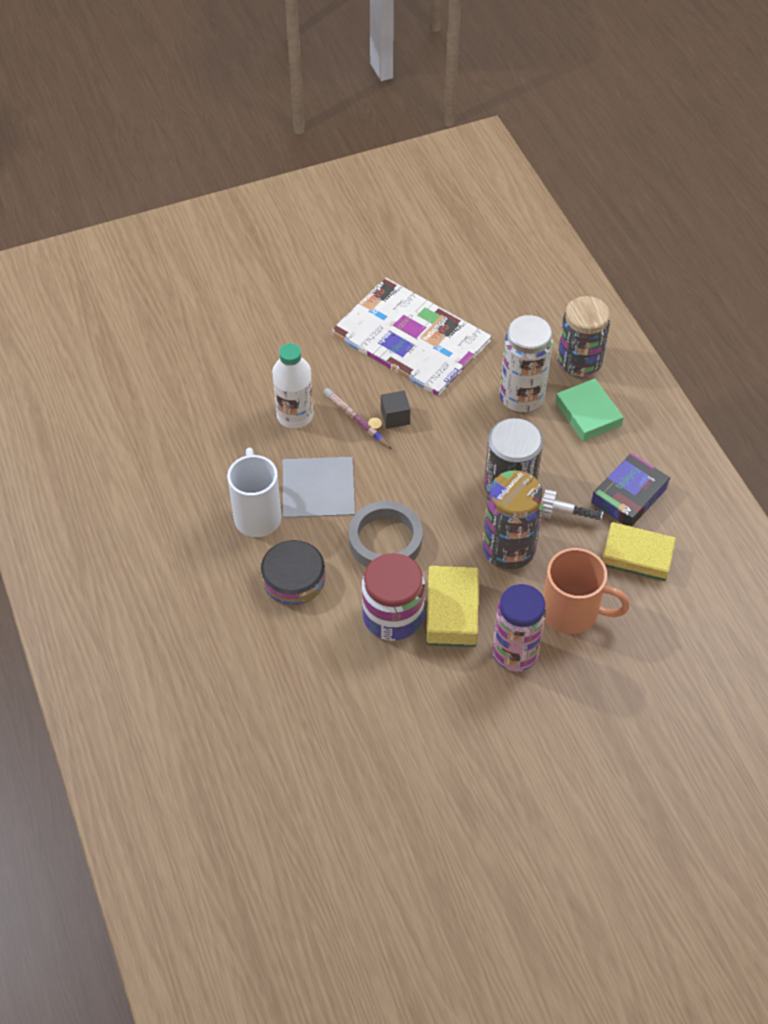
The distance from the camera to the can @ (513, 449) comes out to 6ft.
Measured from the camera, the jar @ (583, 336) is 7ft away.
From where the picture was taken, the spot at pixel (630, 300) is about 11ft away.
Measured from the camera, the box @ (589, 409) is 7ft away.
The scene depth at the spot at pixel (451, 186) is 8ft.
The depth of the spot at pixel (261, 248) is 7ft.
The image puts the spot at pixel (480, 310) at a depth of 7ft.
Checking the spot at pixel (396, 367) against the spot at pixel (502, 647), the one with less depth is the spot at pixel (502, 647).
